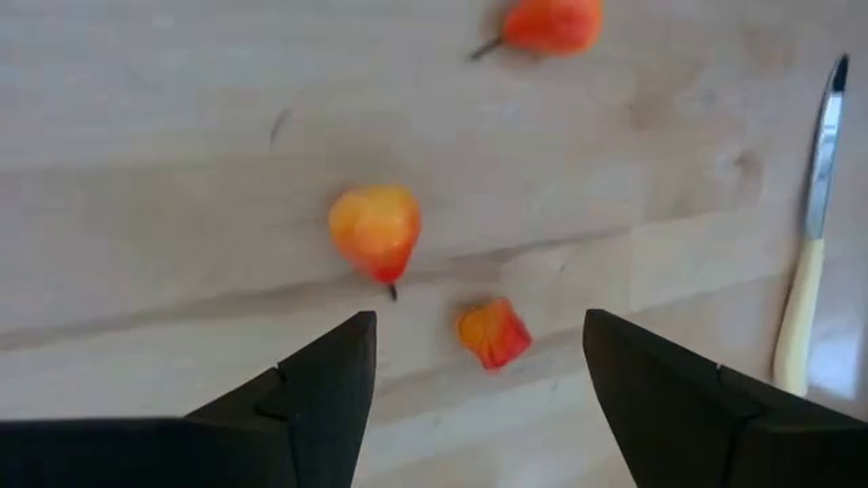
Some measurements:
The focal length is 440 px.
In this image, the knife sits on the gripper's right.
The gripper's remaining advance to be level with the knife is 152 mm.
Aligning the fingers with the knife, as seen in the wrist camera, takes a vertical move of 97 mm down.
